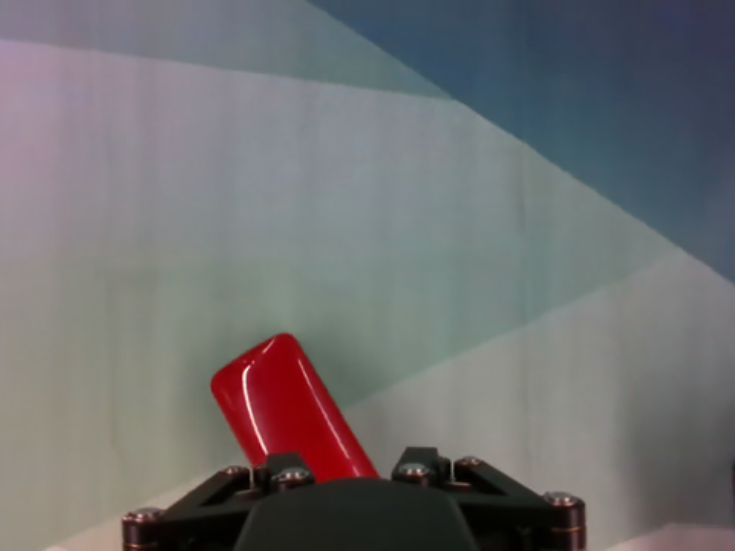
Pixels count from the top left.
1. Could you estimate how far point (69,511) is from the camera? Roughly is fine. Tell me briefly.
About 0.34 m.
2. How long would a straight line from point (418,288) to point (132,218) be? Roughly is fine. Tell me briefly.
0.15 m or so.
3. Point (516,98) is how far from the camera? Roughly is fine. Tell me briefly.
Point (516,98) sits about 0.35 m away.
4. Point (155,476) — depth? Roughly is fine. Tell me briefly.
Close to 0.34 m.
